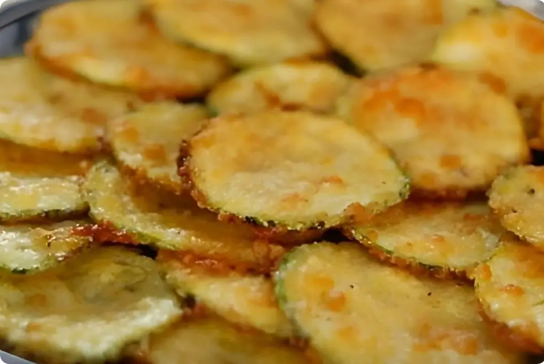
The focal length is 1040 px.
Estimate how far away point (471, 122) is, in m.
0.24
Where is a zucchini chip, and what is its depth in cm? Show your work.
Position in the image: (291, 171)
Edges: (180, 160), (408, 182)
Span in pixels = √((408 − 180)² + (182 − 160)²) = 229 px
Physical span ≈ 4.9 cm
Distance from the camera = focal length × physical span ÷ span in pixels = 1040 × 4.9 ÷ 229 = 22.3 cm
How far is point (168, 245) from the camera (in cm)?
21.7
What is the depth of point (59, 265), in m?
0.22
